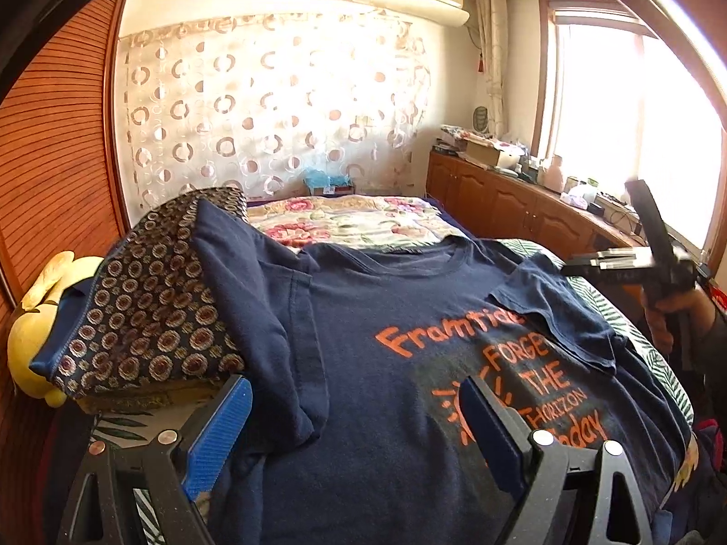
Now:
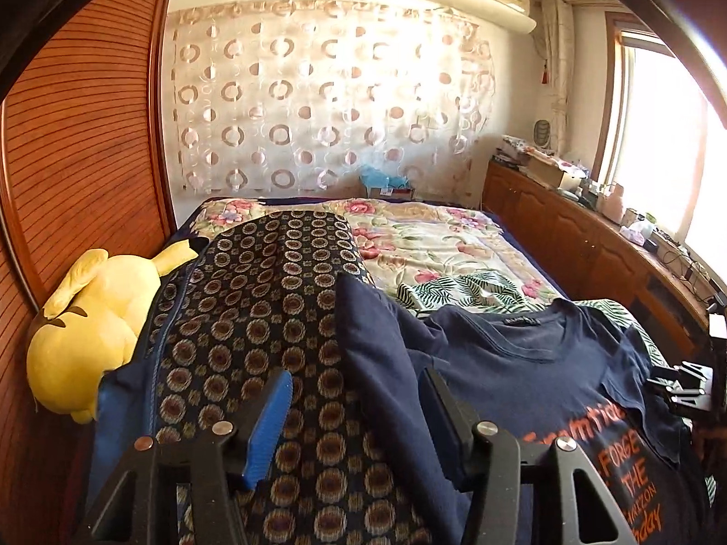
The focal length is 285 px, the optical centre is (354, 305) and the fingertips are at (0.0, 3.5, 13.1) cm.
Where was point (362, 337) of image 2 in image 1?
[205, 229]
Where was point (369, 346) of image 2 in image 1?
[209, 235]
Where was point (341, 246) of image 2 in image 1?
[228, 205]
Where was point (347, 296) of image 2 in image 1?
[203, 213]
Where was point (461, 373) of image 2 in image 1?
[324, 285]
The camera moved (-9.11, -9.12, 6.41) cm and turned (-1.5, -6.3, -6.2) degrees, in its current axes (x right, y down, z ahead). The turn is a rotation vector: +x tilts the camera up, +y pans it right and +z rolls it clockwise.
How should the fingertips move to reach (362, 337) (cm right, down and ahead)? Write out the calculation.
Match in image 1: (205, 229)
Lens distortion: too large to triangulate
Depth ≈ 14.1 cm
Right of the camera = (x - centre x) · depth / focal length = (362 - 354) · 14.1 / 285 = 0.4 cm
Down from the camera = (y - centre y) · depth / focal length = (337 - 305) · 14.1 / 285 = 1.6 cm
Offset = (right, down, depth) - fingertips = (0.4, 1.6, 14.1) - (0.0, 3.5, 13.1) = (0.4, -1.9, 1.0) cm
Between the fingers? no
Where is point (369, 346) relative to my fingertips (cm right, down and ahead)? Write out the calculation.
Match in image 1: (209, 235)
Lens distortion: too large to triangulate
Depth ≈ 14.1 cm
Right of the camera = (x - centre x) · depth / focal length = (369 - 354) · 14.1 / 285 = 0.7 cm
Down from the camera = (y - centre y) · depth / focal length = (346 - 305) · 14.1 / 285 = 2.0 cm
Offset = (right, down, depth) - fingertips = (0.7, 2.0, 14.1) - (0.0, 3.5, 13.1) = (0.7, -1.5, 1.0) cm
Between the fingers? maybe
